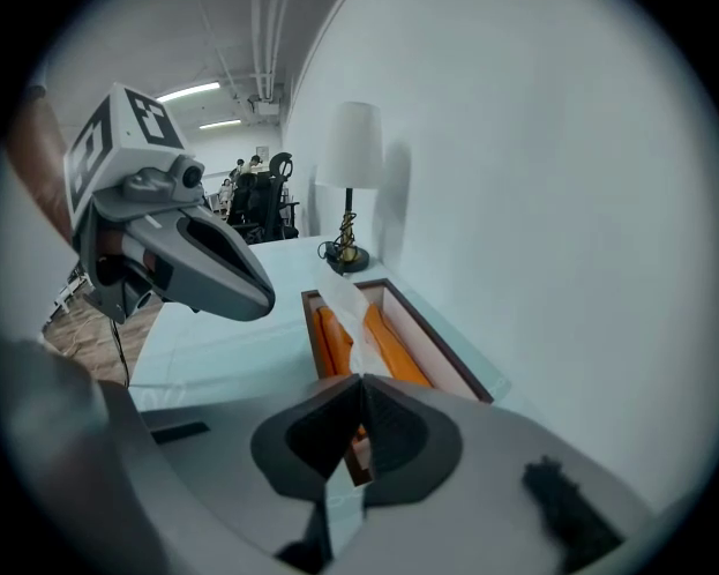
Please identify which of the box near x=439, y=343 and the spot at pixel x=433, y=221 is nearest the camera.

the box near x=439, y=343

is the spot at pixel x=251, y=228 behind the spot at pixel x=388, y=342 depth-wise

yes

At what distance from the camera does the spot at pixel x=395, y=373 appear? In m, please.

0.154 m

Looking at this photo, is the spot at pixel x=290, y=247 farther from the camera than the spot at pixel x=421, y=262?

yes

